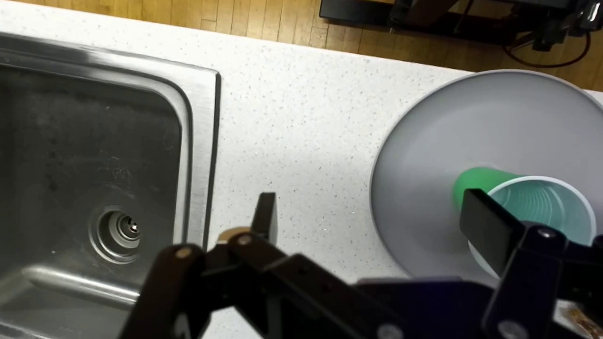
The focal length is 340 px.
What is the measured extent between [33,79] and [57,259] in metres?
0.336

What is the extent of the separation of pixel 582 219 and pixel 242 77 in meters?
0.356

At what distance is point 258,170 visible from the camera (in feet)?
1.408

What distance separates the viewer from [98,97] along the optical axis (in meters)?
0.580

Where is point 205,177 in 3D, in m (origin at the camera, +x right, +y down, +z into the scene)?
(-0.127, 0.015, 0.440)

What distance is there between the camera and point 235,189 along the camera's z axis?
0.439m

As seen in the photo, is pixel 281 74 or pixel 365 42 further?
pixel 365 42

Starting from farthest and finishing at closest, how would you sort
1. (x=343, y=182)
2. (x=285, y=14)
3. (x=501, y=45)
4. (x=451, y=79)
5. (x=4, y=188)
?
(x=285, y=14), (x=501, y=45), (x=4, y=188), (x=343, y=182), (x=451, y=79)

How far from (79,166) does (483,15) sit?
117.3 cm

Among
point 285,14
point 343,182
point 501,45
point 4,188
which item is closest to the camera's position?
point 343,182

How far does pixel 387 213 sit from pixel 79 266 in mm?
602

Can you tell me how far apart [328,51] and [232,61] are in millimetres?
113

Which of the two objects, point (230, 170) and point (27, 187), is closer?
point (230, 170)

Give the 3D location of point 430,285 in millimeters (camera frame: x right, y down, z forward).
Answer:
(33, 32, 91)

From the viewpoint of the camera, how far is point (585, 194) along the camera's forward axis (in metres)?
0.371

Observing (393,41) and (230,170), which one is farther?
(393,41)

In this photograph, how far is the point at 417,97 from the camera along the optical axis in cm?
38.2

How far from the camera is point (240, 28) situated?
1.259 m

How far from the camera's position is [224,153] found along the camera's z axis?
431 mm

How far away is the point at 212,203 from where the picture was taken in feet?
1.472

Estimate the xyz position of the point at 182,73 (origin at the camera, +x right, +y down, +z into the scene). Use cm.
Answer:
(-14.8, -11.1, 41.4)

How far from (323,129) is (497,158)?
0.642 ft

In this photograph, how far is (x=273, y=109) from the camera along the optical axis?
410 millimetres
